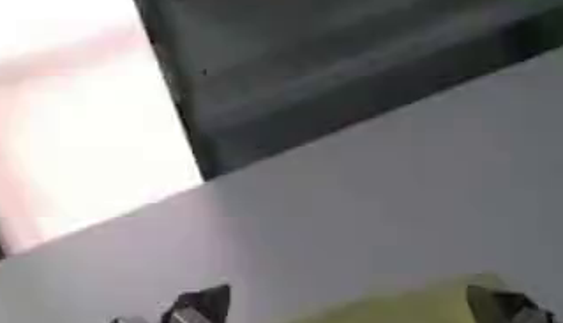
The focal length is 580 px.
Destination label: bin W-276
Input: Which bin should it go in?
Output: Bin W-276
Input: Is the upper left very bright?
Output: Yes, the upper left is washed out with bright light.
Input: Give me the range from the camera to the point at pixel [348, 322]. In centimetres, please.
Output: 33
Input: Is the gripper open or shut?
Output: The gripper is open, with its two fingertips far apart.
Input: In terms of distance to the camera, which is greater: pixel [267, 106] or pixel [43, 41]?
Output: pixel [43, 41]
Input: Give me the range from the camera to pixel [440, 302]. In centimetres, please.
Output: 32
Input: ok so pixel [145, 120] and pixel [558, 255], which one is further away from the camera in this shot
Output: pixel [145, 120]
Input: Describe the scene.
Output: A tilted, blurry view shows a plain grey surface with a dark area beyond it and a very bright patch at the upper left. Two dark gripper fingertips show at the bottom edge, and part of a yellow-green item lies between them.
